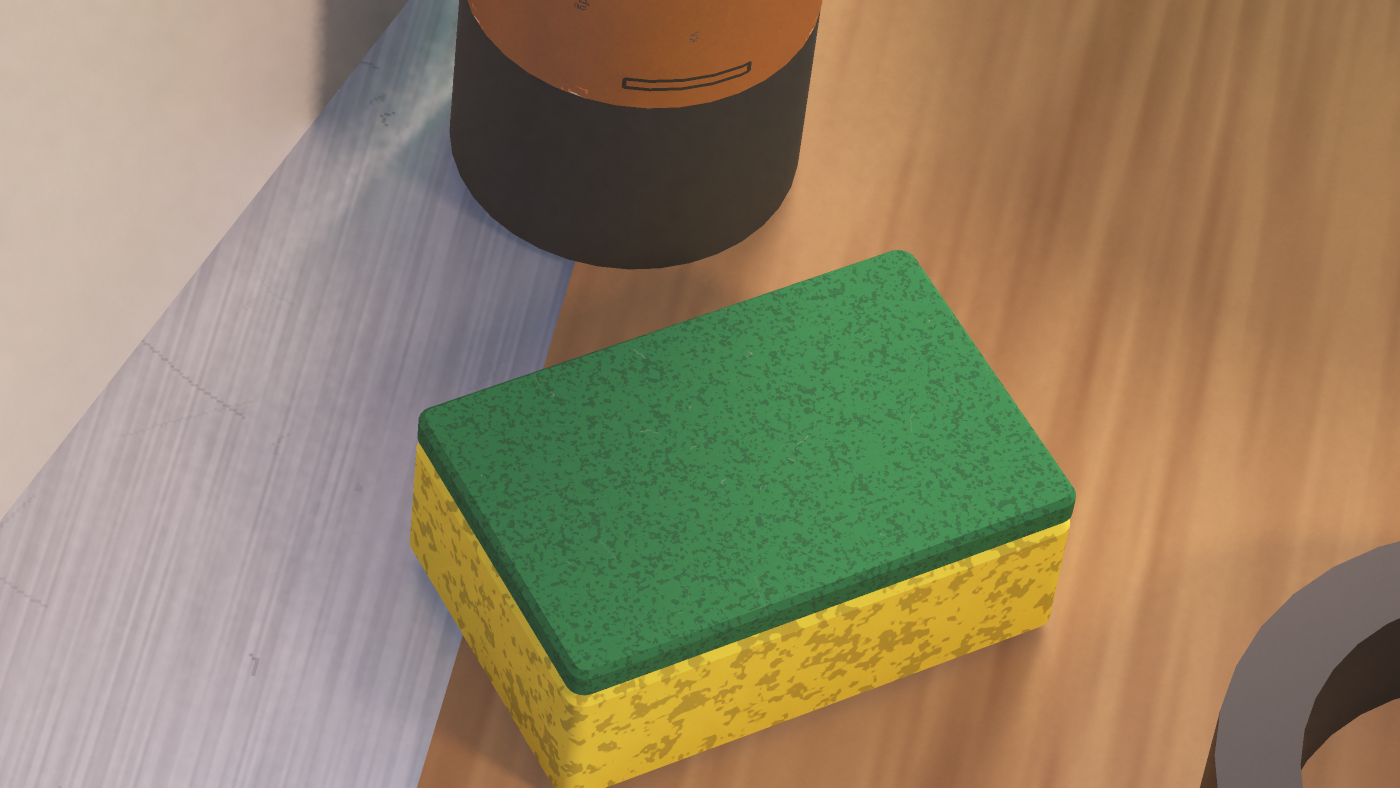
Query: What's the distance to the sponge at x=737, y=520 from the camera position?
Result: 33.7in
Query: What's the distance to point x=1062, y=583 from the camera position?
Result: 35.3in
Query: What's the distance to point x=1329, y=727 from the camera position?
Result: 34.6in
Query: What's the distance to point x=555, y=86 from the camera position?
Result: 35.5in
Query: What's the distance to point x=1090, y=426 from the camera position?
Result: 36.2in
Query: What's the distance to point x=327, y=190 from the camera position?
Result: 37.0in
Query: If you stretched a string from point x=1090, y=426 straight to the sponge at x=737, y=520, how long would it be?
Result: 3.4in
